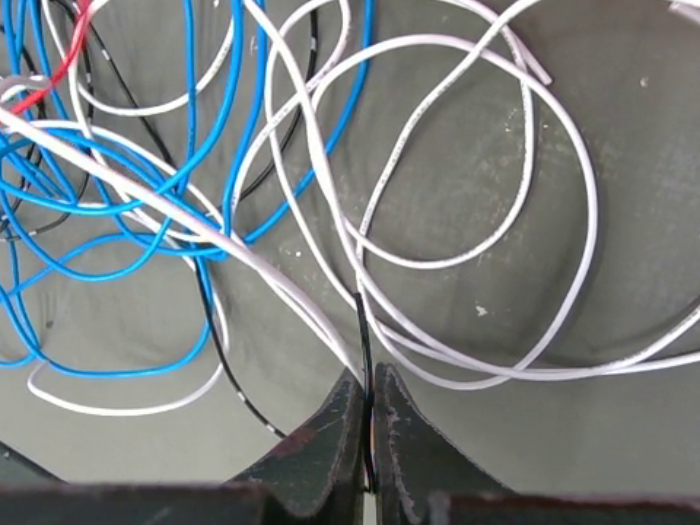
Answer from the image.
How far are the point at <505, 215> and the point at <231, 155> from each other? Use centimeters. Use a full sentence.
The distance of the point at <505, 215> from the point at <231, 155> is about 8.1 centimeters.
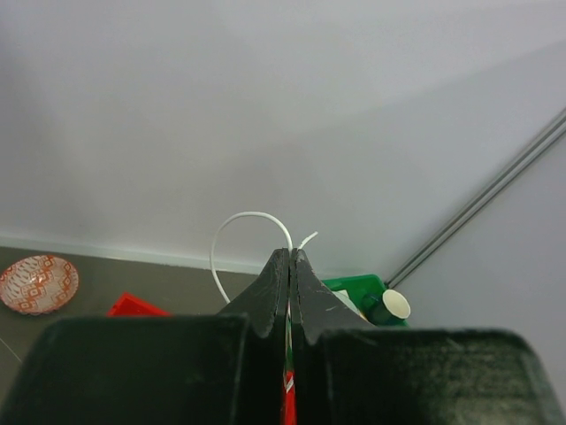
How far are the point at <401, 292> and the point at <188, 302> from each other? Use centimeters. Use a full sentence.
The distance of the point at <401, 292> from the point at <188, 302> is about 68.3 centimeters.
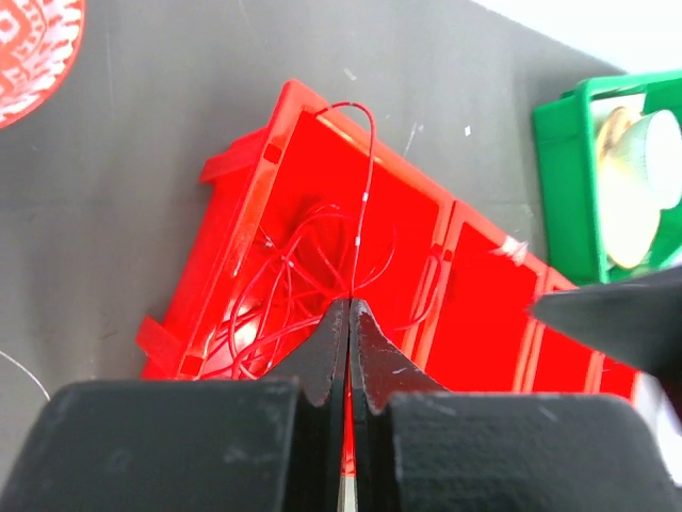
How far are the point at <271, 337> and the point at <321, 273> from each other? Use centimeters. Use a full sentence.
The distance of the point at <271, 337> from the point at <321, 273> is about 5.4 centimeters.
